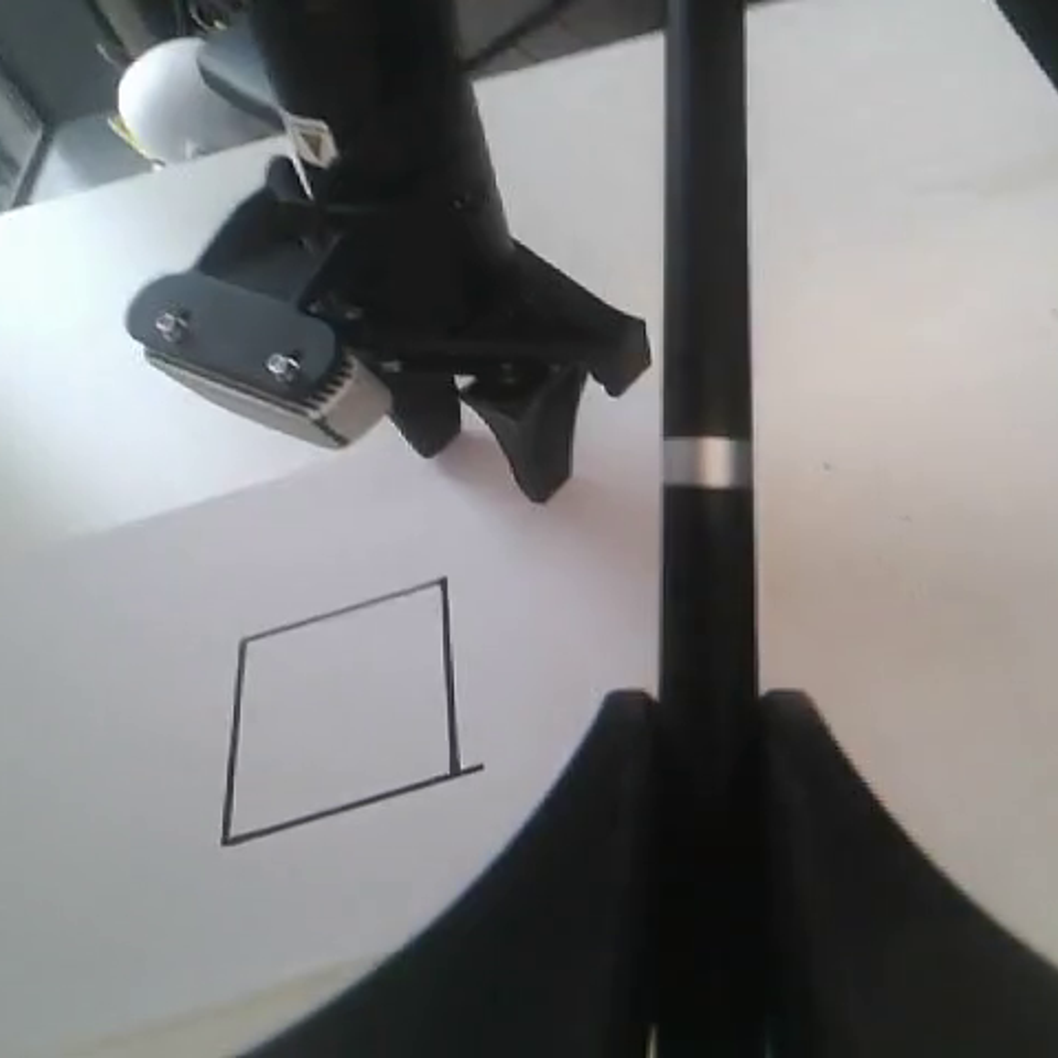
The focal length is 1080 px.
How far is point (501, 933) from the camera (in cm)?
7.3
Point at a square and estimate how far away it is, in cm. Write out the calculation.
Location: (344, 726)
Endpoints: (230, 743), (452, 678)
Apparent span = sqrt((452 - 230)^2 + (743 - 678)^2) = 231 px
Actual span ≈ 8.5 cm
Depth = focal length * actual span / apparent span = 1080 * 8.5 / 231 = 39.7 cm
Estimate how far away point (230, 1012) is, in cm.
33.2
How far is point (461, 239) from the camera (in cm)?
34.2
